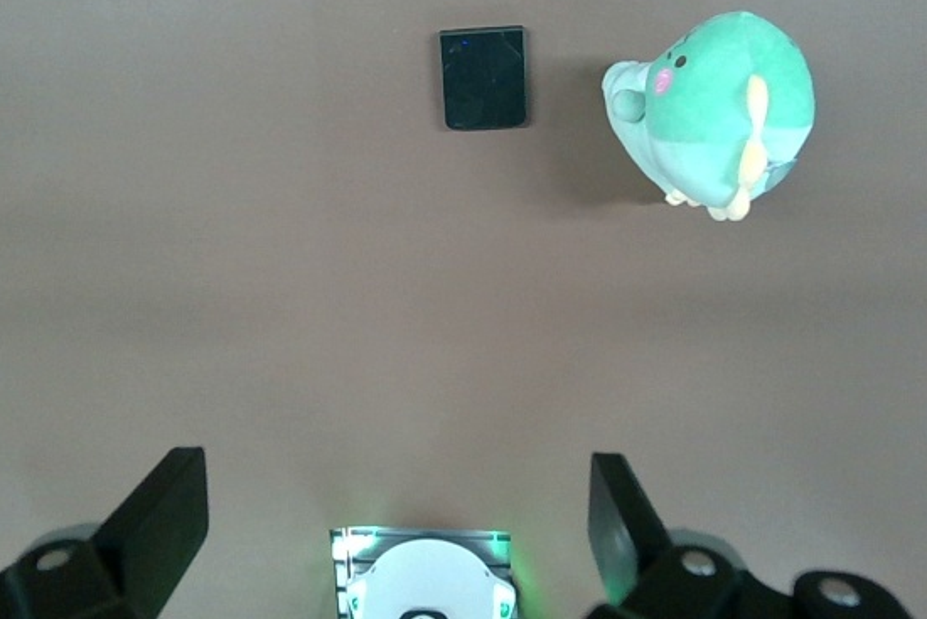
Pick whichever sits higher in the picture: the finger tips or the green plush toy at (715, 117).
the green plush toy at (715, 117)

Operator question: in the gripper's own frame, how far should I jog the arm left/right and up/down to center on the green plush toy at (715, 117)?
0.178 m to the right, 0.101 m up

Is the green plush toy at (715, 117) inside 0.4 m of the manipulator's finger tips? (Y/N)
Y

